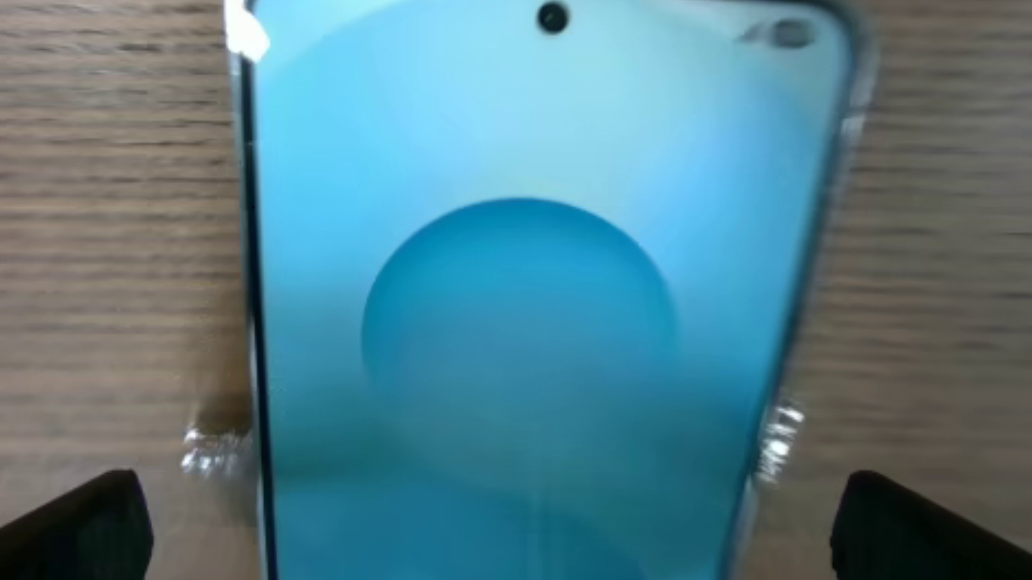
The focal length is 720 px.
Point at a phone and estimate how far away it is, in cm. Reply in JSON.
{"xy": [545, 135], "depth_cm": 8.1}
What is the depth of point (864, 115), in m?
0.09
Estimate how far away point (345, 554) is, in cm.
10.4
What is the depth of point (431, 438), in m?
0.10
